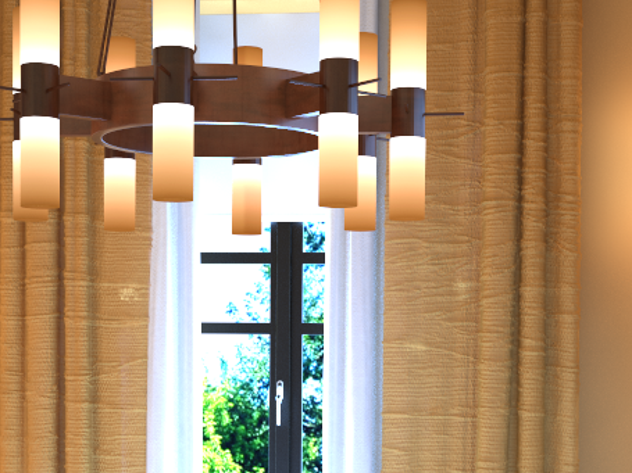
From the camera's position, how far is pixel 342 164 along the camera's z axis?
2.70 metres

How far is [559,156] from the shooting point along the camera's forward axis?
475 cm

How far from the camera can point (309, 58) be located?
5.27 meters

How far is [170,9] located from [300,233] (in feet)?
8.78

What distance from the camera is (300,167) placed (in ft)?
17.2

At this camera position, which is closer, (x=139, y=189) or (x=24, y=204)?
(x=24, y=204)

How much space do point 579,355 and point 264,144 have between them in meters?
2.01

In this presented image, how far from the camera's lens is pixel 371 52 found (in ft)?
11.2

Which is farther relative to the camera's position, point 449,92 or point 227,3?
point 227,3

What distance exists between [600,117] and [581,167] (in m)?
0.21

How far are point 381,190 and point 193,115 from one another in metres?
2.17

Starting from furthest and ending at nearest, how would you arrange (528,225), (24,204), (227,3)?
(227,3) > (528,225) > (24,204)

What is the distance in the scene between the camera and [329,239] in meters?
4.89

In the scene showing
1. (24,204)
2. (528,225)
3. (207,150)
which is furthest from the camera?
(528,225)

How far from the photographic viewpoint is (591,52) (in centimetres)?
493

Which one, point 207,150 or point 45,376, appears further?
point 45,376

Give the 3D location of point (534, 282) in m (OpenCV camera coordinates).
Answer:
(0.82, 0.17, 4.66)

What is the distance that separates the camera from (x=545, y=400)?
471 cm

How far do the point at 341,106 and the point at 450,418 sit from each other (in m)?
2.31

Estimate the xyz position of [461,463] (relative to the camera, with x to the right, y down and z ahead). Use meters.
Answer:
(0.57, 0.88, 4.72)

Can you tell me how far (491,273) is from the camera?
4.68 metres

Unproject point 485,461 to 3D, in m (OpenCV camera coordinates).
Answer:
(0.65, 0.85, 4.63)

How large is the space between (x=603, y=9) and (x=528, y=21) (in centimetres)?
37
